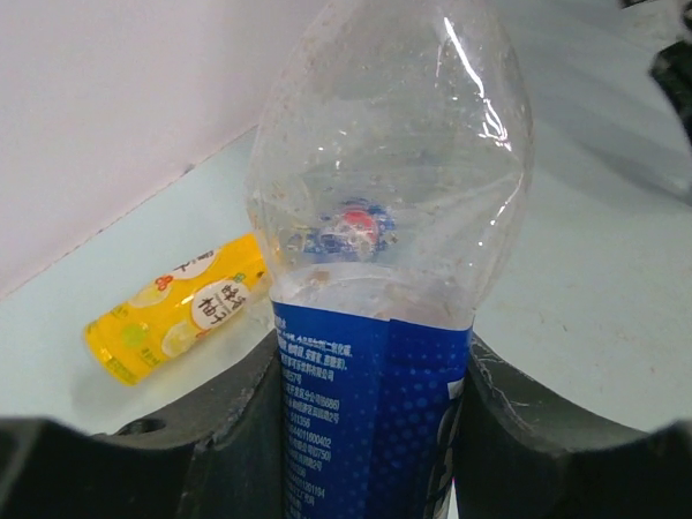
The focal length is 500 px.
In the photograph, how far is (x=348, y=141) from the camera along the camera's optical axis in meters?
0.099

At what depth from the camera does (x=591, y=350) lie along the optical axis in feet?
1.101

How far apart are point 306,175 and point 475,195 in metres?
0.034

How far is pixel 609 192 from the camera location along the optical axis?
1.331 feet

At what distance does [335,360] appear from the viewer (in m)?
0.098

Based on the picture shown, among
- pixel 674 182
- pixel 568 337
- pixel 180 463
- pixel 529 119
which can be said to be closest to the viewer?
pixel 180 463

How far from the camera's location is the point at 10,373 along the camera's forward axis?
0.552 m

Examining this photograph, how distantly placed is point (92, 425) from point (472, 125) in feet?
1.586

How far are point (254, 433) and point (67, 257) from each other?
0.651 meters

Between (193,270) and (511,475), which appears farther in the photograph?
(193,270)

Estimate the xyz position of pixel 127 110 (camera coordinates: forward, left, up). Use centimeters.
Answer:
(60.9, 25.7, 17.7)

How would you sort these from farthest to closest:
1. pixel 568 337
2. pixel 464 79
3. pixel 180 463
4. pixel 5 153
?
pixel 5 153
pixel 568 337
pixel 464 79
pixel 180 463

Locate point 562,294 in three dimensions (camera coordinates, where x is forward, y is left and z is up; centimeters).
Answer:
(36.8, -16.6, -2.7)

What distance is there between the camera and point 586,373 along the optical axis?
1.076 feet

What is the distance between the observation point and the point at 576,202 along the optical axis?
41.2 centimetres

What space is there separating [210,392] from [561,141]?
1.490 ft

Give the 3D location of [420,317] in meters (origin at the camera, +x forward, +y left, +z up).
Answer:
(0.093, -0.014, -0.011)

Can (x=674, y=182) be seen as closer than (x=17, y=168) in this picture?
Yes

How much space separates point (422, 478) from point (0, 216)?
0.665m

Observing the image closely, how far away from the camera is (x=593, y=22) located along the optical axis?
0.546 m

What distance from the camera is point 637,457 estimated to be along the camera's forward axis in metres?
0.038

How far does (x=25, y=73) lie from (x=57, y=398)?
33.7 centimetres
